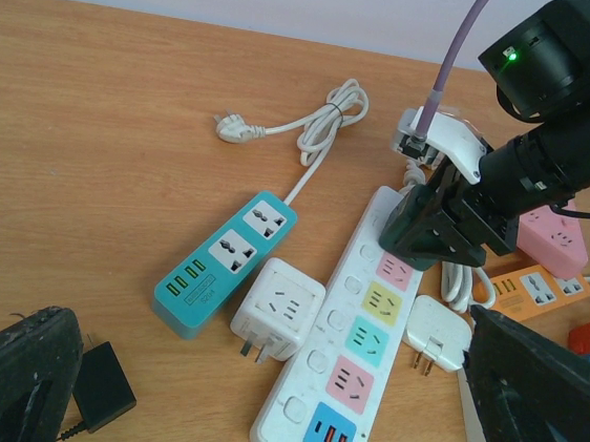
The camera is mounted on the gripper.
Carrying the white power strip at 327,394 to the teal power strip at 191,294 means a horizontal move to the left in the frame.
In image terms, the vertical direction the teal power strip at 191,294 must move to reach the white power strip at 327,394 is down.
The answer for where the white power strip at 327,394 is vertically in the image relative to the white adapter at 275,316 is down.
